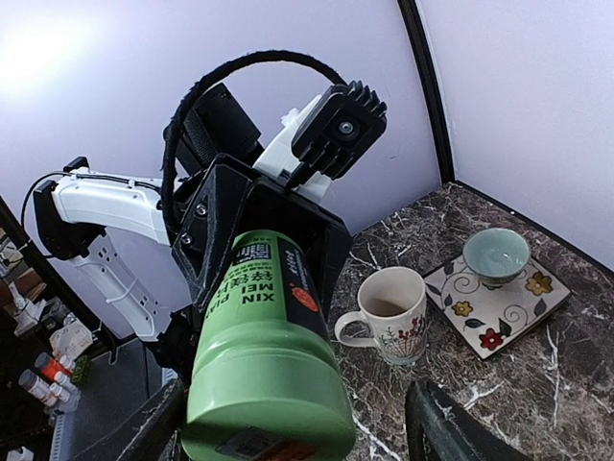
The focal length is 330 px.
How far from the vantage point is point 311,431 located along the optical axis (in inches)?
2.94

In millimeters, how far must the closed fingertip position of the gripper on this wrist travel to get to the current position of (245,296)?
38

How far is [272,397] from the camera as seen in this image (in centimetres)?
6.9

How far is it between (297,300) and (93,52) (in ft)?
2.097

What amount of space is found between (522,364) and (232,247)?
46.1 centimetres

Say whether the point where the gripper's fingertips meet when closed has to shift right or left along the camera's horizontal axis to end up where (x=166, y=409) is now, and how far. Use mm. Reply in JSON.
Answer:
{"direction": "left", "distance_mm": 36}

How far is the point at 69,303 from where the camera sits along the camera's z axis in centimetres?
65.2

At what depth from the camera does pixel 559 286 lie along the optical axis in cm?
42.2

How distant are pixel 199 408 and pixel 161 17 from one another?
2.136 feet

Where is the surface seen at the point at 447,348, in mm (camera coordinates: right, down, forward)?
(234, 183, 458)

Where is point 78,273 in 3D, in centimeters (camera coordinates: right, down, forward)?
(-52.0, 9.9, 65.5)

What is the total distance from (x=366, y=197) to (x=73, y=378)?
90.1 cm

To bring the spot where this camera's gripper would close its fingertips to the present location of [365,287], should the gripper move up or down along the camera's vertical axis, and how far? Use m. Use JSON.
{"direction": "down", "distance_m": 0.026}

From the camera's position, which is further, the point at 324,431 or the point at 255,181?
the point at 255,181

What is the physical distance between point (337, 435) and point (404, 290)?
0.397 meters

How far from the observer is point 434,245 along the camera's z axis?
2.124ft

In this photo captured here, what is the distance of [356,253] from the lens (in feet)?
2.372

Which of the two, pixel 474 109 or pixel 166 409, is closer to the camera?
pixel 166 409

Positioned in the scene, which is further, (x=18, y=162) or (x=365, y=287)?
(x=18, y=162)

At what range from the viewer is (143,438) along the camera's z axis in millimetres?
62

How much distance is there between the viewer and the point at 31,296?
103.8cm

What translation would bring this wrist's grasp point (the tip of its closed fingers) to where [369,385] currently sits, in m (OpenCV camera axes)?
(0.110, 0.185, 0.367)

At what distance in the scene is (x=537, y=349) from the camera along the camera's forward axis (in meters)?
0.382

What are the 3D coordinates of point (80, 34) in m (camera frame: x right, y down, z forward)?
(-0.409, -0.370, 0.446)

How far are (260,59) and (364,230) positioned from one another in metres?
0.716

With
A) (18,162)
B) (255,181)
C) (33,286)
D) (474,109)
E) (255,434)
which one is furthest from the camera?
(33,286)

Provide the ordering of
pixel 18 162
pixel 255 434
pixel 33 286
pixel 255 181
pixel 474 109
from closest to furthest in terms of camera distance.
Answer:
1. pixel 255 434
2. pixel 255 181
3. pixel 18 162
4. pixel 474 109
5. pixel 33 286
